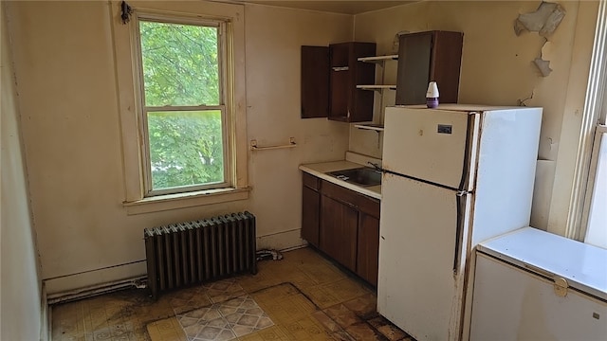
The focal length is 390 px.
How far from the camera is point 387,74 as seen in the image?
11.6 ft

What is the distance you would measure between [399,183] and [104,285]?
2.44m

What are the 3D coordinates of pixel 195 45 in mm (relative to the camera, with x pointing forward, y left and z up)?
(3221, 879, 1018)

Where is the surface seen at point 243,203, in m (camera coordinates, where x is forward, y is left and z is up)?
(3.64, 0.56, -0.30)

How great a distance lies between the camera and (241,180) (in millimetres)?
3572

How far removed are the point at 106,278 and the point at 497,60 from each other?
3.33 meters

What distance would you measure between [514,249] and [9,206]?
258 cm

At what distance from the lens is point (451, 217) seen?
2.18 m

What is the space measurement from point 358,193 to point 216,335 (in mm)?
1439

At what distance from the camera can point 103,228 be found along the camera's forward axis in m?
3.08

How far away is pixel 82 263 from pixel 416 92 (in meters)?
2.87

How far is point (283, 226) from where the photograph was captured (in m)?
3.92

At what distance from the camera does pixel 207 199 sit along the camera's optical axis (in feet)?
11.3

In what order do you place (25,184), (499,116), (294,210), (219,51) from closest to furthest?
(499,116), (25,184), (219,51), (294,210)

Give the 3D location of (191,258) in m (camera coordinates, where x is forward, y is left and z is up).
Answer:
(3.16, 0.90, -0.70)

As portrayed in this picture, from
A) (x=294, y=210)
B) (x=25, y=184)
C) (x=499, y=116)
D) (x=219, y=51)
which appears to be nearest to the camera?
(x=499, y=116)

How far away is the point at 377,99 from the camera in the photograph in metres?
3.68

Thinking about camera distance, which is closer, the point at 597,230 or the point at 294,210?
the point at 597,230

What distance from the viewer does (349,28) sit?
388 centimetres

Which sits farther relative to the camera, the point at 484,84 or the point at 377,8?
the point at 377,8

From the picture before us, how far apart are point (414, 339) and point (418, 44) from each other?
2043 millimetres

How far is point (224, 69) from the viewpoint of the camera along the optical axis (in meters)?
3.38

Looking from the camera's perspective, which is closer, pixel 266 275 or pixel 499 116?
pixel 499 116
